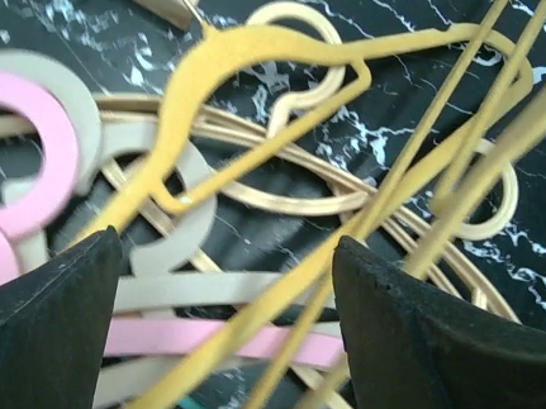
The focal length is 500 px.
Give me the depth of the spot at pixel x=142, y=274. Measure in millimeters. 235 millimeters
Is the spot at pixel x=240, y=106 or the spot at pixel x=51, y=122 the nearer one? the spot at pixel x=51, y=122
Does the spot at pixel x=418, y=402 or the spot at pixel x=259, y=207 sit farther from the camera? the spot at pixel x=259, y=207
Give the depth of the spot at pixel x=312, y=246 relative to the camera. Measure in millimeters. 297 millimeters
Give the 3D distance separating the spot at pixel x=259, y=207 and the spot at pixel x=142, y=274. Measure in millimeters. 72 millimeters
